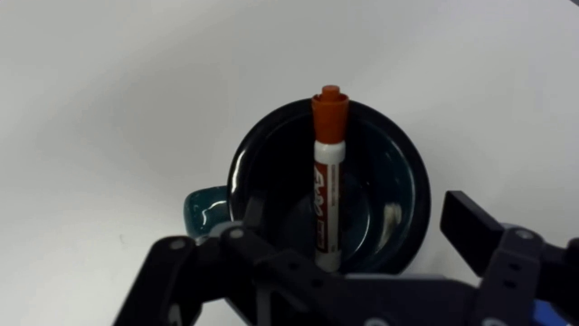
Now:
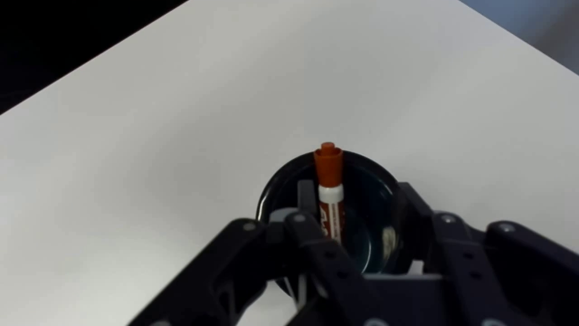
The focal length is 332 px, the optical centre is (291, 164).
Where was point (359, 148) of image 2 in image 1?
hidden
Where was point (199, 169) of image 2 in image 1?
[145, 118]
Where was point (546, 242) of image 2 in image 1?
on the gripper
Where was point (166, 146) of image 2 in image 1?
[107, 91]
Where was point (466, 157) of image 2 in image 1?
[458, 113]
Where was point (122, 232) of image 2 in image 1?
[52, 188]
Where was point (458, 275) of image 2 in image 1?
on the gripper
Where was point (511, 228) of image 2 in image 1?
on the gripper
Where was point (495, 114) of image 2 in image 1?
[496, 64]
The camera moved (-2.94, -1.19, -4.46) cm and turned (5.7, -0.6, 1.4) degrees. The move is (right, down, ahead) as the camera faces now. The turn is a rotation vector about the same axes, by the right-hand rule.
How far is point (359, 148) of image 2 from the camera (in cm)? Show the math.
In image 1: hidden, so can't triangulate
Estimated depth ~ 33.4 cm
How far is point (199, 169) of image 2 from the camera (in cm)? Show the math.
In image 1: (145, 118)
Lens distortion: small
Without the rotation = (145, 118) rotated by (-5.7, 0.6, -1.4) degrees = (150, 155)
Disparity in x = 150 - 199 = -49 px
Pixels from centre = 150 - 291 = -141 px
Depth = (focal length * move right - pixels from centre * move ahead) / disparity = (332 * (-2.94) - (-141) * (-4.46)) / (-49) = (-976.08 - 628.86) / (-49) = -1604.94 / (-49) = 32.8 cm
